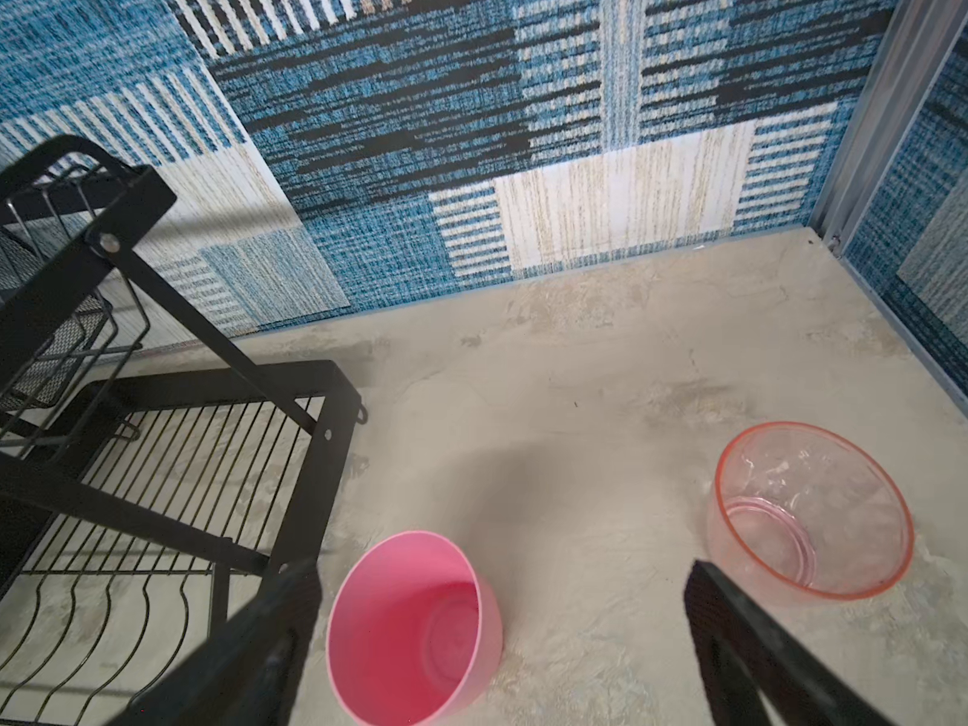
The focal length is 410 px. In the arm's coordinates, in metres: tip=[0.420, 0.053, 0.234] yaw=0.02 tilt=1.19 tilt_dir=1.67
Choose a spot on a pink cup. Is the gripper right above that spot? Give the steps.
Pink cup: pixel (413, 626)
Spot straight below the gripper: (570, 683)
Error right in the image ≈ -0.100 m
Error up in the image ≈ 0.030 m
Image right, in the arm's axes = (cos(yaw), sin(yaw)) = (cos(0.02), sin(0.02)) = (1.000, 0.020)
Image up, in the arm's axes = (-sin(yaw), cos(yaw)) = (-0.020, 1.000)
Move = error right * image right + error up * image up = -0.100 * (1.000, 0.020) + 0.030 * (-0.020, 1.000) = (-0.101, 0.028) m
Goal = tip + move = (0.420, 0.053) + (-0.101, 0.028) = (0.319, 0.081) m
Length of the move = sqrt((-0.101)^2 + 0.028^2) = 0.105 m
Lined up (within 0.02 m)? 0.105 >= 0.02, so no
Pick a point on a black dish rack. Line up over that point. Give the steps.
Black dish rack: pixel (163, 482)
Spot straight below the gripper: (570, 683)
Error right in the image ≈ -0.367 m
Error up in the image ≈ 0.152 m
Image right, in the arm's axes = (cos(yaw), sin(yaw)) = (cos(0.02), sin(0.02)) = (1.000, 0.020)
Image up, in the arm's axes = (-sin(yaw), cos(yaw)) = (-0.020, 1.000)
Move = error right * image right + error up * image up = -0.367 * (1.000, 0.020) + 0.152 * (-0.020, 1.000) = (-0.370, 0.145) m
Goal = tip + move = (0.420, 0.053) + (-0.370, 0.145) = (0.050, 0.198) m
Length of the move = sqrt((-0.370)^2 + 0.145^2) = 0.397 m
Lined up before the move (within 0.02 m)? 0.397 >= 0.02, so no
